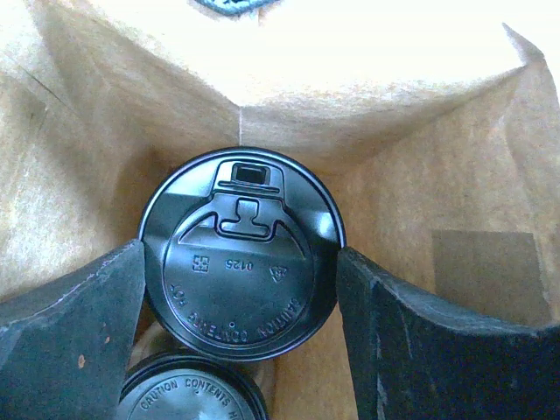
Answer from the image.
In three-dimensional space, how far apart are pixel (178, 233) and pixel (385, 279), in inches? 2.9
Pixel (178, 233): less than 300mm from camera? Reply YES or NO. YES
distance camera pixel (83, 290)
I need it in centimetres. 9.3
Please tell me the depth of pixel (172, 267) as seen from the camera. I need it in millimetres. 137
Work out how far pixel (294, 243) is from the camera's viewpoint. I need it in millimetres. 140
